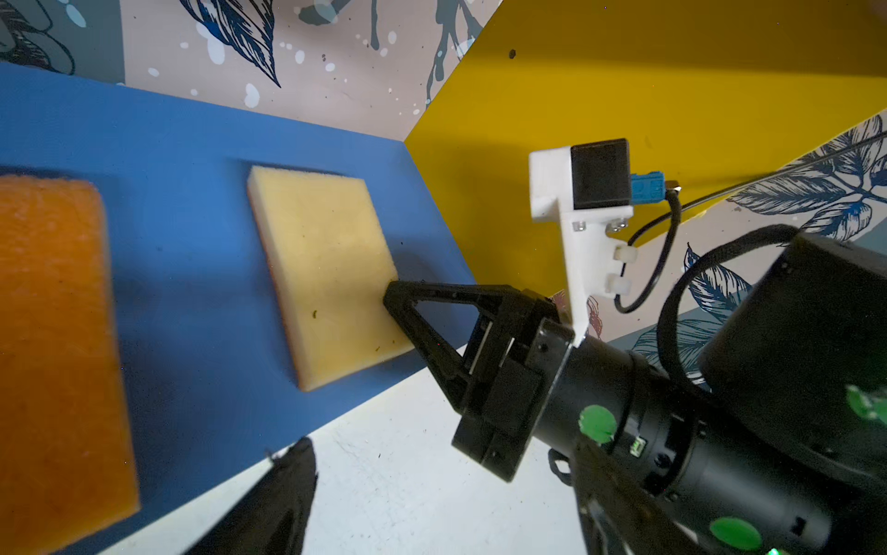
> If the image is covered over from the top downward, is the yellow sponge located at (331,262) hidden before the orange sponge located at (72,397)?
yes
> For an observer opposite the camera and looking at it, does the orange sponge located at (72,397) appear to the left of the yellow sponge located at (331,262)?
no
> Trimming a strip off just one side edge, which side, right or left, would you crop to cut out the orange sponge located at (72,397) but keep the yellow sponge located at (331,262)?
left
